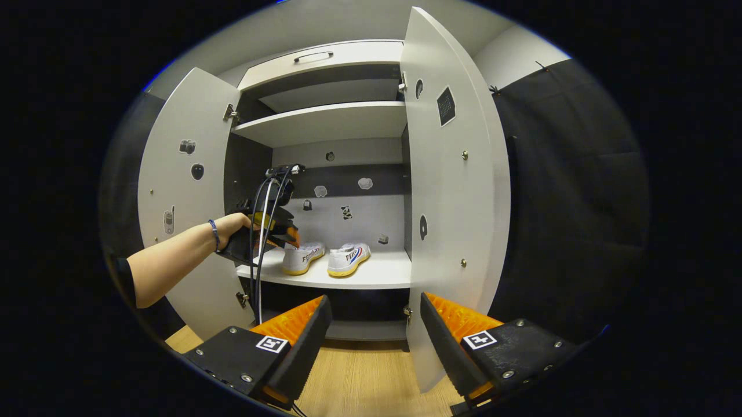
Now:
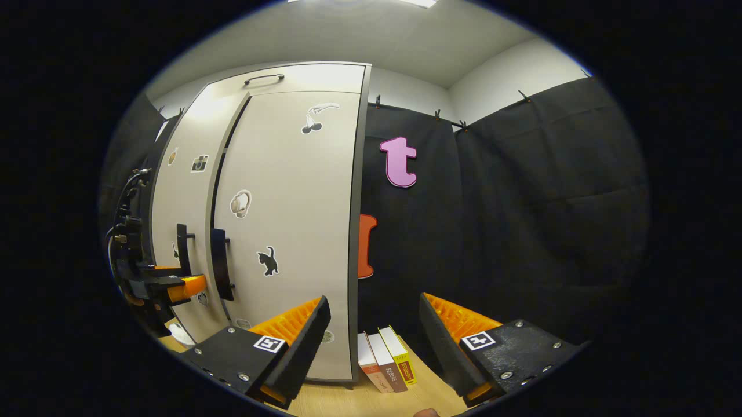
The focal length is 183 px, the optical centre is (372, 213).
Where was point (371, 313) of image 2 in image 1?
hidden
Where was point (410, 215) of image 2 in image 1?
hidden
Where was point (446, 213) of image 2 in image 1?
hidden
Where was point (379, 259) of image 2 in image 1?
hidden
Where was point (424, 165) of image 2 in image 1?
hidden
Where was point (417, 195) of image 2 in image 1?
hidden
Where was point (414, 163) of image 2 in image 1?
hidden
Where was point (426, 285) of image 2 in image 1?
hidden
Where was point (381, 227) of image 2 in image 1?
hidden
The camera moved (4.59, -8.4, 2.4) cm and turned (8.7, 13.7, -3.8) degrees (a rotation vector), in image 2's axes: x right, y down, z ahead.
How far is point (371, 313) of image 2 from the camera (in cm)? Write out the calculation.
Same point in image 1: hidden, so can't triangulate
Depth ≈ 68.2 cm
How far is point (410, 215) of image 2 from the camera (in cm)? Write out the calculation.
Same point in image 1: hidden, so can't triangulate
Depth ≈ 75.3 cm
